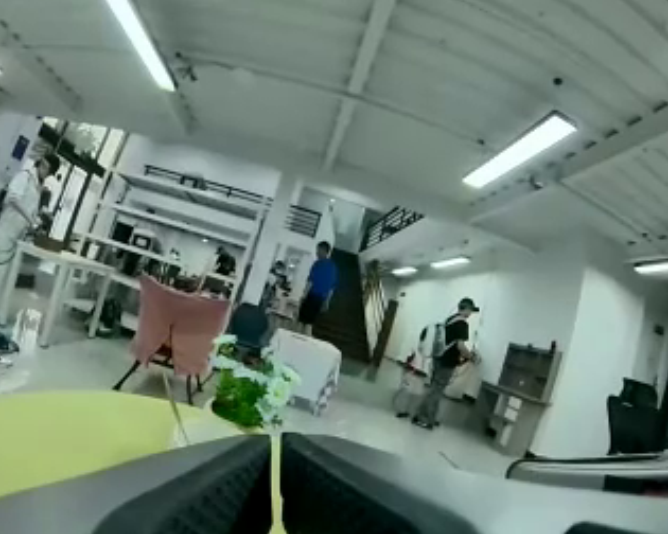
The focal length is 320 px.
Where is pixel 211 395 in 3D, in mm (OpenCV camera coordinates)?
(-1048, 1132, 2547)

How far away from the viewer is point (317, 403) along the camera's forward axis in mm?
3078

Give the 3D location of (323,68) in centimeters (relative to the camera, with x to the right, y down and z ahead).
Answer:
(-4.4, -176.8, 265.1)

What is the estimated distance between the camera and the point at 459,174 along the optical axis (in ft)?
12.682

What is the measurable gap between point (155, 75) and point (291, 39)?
1286mm

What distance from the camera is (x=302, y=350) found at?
3.083 meters

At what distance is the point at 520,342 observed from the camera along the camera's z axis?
4578 millimetres

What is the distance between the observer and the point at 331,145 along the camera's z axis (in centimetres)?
363.9

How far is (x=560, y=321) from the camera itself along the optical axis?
4023 mm

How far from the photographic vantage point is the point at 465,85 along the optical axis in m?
2.435

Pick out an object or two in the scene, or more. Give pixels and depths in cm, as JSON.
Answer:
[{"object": "flowers", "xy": [257, 388], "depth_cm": 41.3}]

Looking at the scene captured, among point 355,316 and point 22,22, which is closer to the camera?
point 22,22

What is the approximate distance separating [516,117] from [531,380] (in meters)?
3.315

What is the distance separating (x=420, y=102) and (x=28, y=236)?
379.1cm

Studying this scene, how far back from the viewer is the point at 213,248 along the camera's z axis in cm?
385.7

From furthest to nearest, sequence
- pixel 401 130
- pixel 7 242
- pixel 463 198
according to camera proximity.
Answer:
1. pixel 463 198
2. pixel 401 130
3. pixel 7 242

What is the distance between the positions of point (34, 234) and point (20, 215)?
237 mm
